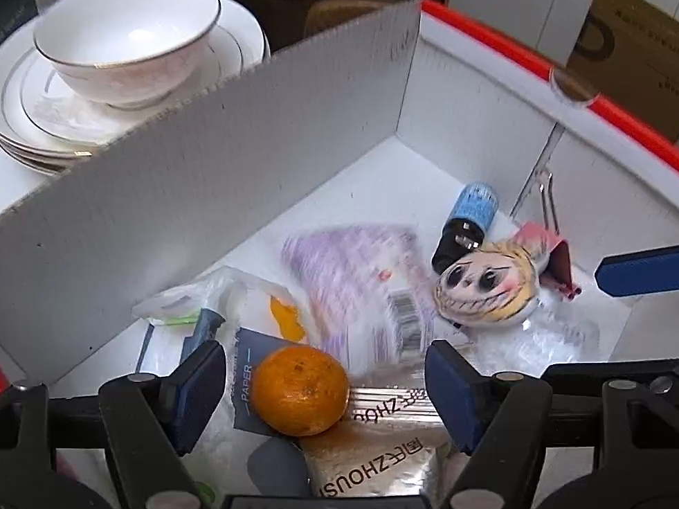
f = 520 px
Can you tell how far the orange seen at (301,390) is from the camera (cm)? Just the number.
18.4
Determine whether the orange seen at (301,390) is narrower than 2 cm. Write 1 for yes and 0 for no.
0
